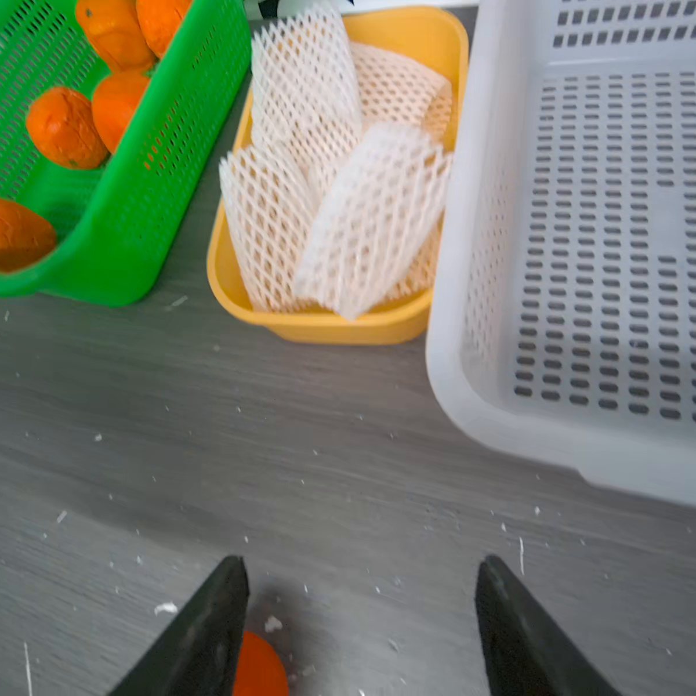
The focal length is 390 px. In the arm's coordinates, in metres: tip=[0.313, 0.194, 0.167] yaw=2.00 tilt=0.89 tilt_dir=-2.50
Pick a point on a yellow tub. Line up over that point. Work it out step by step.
Yellow tub: at (420, 32)
Spot straight below the gripper: (432, 547)
Offset right in the image: about 0.015 m (measured parallel to the ground, though from here the point appears left of the landing spot)
Offset up in the image: about 0.336 m
Image right, in the arm's axes = (cos(yaw), sin(yaw)) = (cos(2.00), sin(2.00)) = (-0.416, 0.909)
Image up, in the arm's axes = (-sin(yaw), cos(yaw)) = (-0.909, -0.416)
Move = offset right * image right + offset up * image up = 0.015 * (-0.416, 0.909) + 0.336 * (-0.909, -0.416) = (-0.312, -0.126) m
Target = tip + move = (0.313, 0.194) + (-0.312, -0.126) = (0.001, 0.068) m
Distance to move = sqrt((-0.312)^2 + (-0.126)^2) = 0.336 m
Lined up before the move (within 0.02 m)? 0.336 >= 0.02, so no
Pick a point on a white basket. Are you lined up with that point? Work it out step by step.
White basket: at (687, 337)
Spot straight below the gripper: (432, 547)
Offset right in the image: about 0.160 m
Offset up in the image: about 0.111 m
Image right, in the arm's axes = (cos(yaw), sin(yaw)) = (cos(2.00), sin(2.00)) = (-0.416, 0.909)
Image up, in the arm's axes = (-sin(yaw), cos(yaw)) = (-0.909, -0.416)
Move = offset right * image right + offset up * image up = 0.160 * (-0.416, 0.909) + 0.111 * (-0.909, -0.416) = (-0.167, 0.099) m
Target = tip + move = (0.313, 0.194) + (-0.167, 0.099) = (0.146, 0.293) m
Distance to move = sqrt((-0.167)^2 + 0.099^2) = 0.194 m
Lined up (within 0.02 m)? 0.194 >= 0.02, so no
